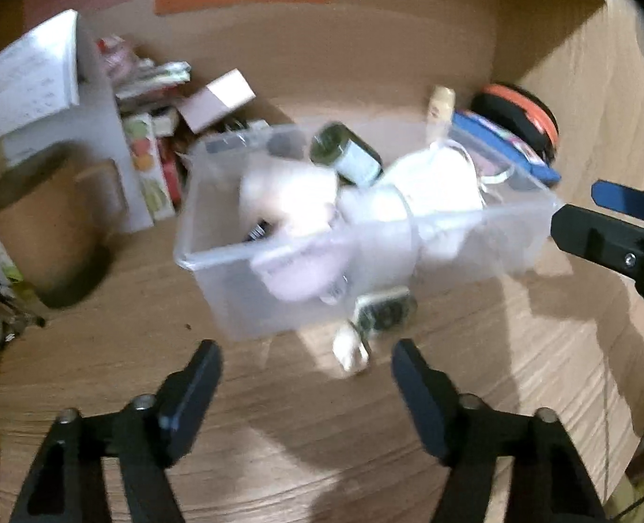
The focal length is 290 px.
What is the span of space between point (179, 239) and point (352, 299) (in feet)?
0.332

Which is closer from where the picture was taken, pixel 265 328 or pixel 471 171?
pixel 265 328

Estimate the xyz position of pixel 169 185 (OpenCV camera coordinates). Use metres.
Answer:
(-0.144, -0.073, 0.242)

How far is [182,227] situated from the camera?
12.7 centimetres

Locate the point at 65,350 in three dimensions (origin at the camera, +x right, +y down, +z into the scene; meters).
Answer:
(-0.187, 0.064, 0.142)

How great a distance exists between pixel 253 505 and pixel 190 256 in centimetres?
12.0

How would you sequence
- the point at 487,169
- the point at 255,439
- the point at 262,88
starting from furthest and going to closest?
1. the point at 262,88
2. the point at 487,169
3. the point at 255,439

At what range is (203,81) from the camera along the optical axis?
0.892 feet

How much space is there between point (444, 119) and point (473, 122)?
0.147 feet

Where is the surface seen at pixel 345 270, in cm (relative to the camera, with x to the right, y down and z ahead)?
(1.2, 0.5, 14.6)

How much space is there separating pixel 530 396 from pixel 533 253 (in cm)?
12.5

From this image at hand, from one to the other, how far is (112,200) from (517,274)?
1.151 feet

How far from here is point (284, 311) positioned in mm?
158

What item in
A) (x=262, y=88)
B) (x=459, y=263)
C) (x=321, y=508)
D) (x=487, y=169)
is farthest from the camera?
(x=262, y=88)

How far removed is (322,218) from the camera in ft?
0.504

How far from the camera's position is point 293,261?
129 mm

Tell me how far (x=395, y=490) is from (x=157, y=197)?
293mm

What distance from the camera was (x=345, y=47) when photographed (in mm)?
302

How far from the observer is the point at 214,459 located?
112 mm

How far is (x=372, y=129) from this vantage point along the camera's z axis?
25.5 cm

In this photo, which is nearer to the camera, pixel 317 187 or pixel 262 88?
pixel 317 187

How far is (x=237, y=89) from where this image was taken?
0.239 metres

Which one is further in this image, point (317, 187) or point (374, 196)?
point (317, 187)
